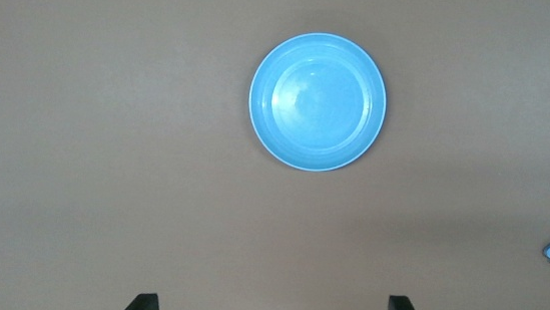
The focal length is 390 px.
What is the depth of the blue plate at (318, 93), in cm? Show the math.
Real size ≈ 20.0 cm
Edges: (317, 33), (317, 171)
Size in pixels = 171 - 33 = 138 px
Distance = focal length * real size / size in pixels = 390 * 20.0 / 138 = 56.5 cm
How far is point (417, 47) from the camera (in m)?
0.572
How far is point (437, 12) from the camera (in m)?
0.565
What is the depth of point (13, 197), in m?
0.637
